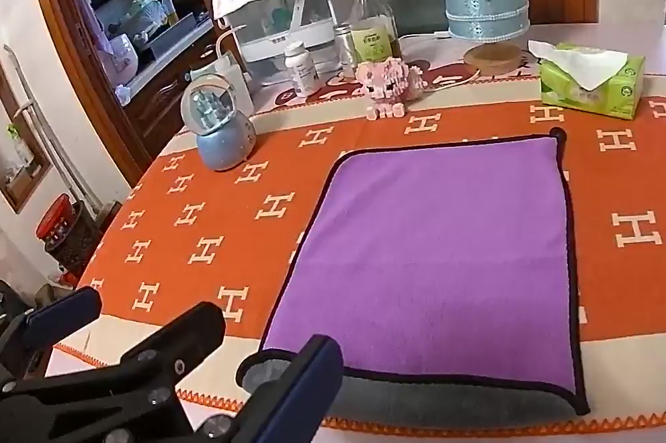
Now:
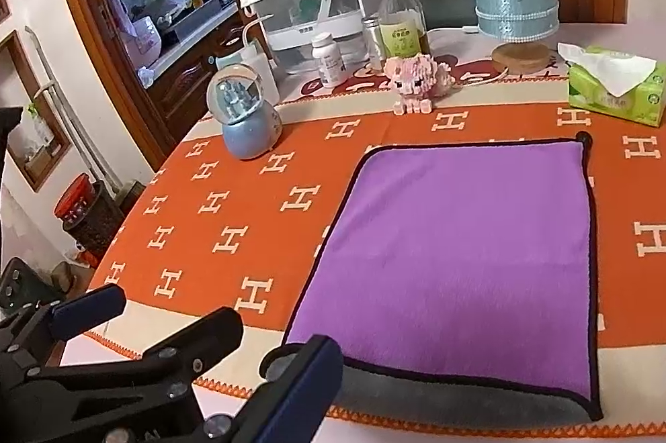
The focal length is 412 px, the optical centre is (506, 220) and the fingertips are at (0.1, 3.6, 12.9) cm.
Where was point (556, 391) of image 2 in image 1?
[538, 385]
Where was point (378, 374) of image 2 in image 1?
[354, 377]
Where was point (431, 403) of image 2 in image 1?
[408, 406]
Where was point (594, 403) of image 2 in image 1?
[579, 397]
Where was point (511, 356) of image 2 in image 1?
[490, 353]
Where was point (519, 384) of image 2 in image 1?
[500, 380]
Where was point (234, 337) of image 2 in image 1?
[215, 336]
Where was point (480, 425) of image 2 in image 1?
[461, 426]
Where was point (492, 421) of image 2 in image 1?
[472, 421]
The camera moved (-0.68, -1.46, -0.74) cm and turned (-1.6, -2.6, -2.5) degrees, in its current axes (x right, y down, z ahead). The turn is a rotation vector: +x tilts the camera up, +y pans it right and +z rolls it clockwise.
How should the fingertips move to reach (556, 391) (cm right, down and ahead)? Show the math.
Same point in image 1: (538, 385)
Lens distortion: small
Without the rotation = (538, 385) rotated by (1.6, 2.6, 2.5) degrees = (549, 374)
Shift in y = 374 - 391 = -17 px
Pixels from centre = 374 - 220 = 154 px
Depth = (focal length × move down - pixels from centre × move ahead) / shift = (412 × (-1.46) - 154 × (-0.74)) / (-17) = (-601.52 - (-113.96)) / (-17) = -487.56 / (-17) = 28.7 cm
Right of the camera ≈ 3.7 cm
Down from the camera ≈ 12.7 cm
From the fingertips = (right, down, depth) - fingertips = (3.7, 12.7, 28.7) - (0.1, 3.6, 12.9) = (3.6, 9.1, 15.8) cm
Between the fingers? no
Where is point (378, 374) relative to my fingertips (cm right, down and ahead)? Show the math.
Same point in image 1: (354, 377)
Lens distortion: too large to triangulate
Depth ≈ 31.1 cm
Right of the camera ≈ -10.5 cm
Down from the camera ≈ 12.6 cm
From the fingertips = (right, down, depth) - fingertips = (-10.5, 12.6, 31.1) - (0.1, 3.6, 12.9) = (-10.6, 9.0, 18.2) cm
Between the fingers? no
